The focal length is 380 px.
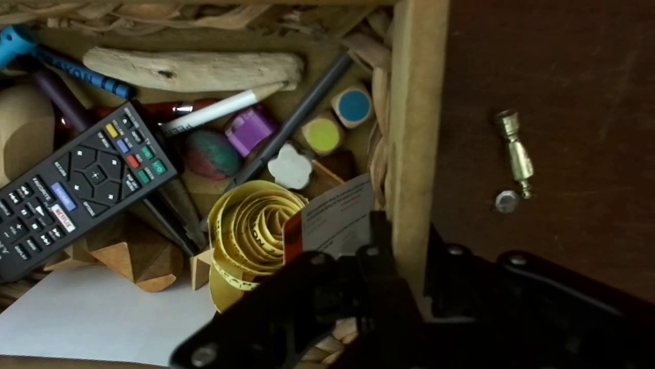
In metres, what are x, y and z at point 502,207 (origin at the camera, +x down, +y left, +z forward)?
(0.013, -0.104, 0.228)

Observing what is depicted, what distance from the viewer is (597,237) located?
0.228 metres

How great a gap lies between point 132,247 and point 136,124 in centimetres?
8.0

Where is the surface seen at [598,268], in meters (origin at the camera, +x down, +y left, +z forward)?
(0.051, -0.168, 0.235)

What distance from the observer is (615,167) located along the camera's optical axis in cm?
21.3

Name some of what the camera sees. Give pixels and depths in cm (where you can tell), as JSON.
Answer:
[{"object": "rolled yellow tape measure", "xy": [256, 231], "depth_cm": 21.2}, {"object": "purple sharpener", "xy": [250, 128], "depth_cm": 21.1}, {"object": "printed card", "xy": [341, 212]}, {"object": "white pencil", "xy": [219, 109], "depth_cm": 20.6}, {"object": "black remote", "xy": [82, 190], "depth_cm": 20.9}]

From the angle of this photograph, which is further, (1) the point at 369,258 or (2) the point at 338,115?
(2) the point at 338,115

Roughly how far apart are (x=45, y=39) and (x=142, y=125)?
79mm

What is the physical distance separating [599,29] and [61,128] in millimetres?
300

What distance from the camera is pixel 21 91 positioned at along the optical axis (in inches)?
8.28

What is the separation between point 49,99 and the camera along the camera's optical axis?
21.5 cm

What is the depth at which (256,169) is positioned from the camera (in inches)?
8.57

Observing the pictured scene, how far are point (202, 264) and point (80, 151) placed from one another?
3.63 inches

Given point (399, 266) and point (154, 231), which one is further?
point (154, 231)

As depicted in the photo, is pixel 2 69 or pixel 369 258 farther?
pixel 2 69

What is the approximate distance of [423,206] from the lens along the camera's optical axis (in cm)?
12.5

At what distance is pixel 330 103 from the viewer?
0.675 ft

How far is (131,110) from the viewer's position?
0.646 ft
